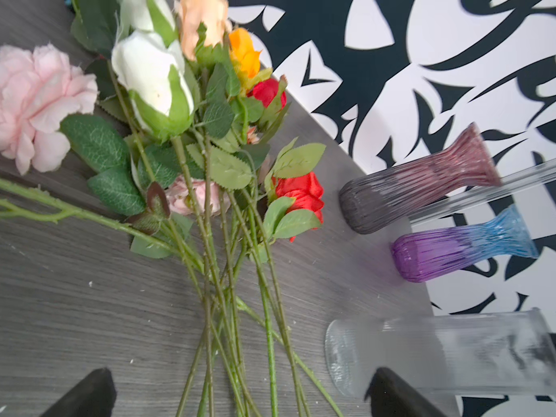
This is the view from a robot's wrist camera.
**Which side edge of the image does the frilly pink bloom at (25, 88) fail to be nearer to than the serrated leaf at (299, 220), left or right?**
right

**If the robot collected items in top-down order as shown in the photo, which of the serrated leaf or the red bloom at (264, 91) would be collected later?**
the serrated leaf

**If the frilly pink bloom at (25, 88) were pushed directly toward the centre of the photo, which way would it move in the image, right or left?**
right

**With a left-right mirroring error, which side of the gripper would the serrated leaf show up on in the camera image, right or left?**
left

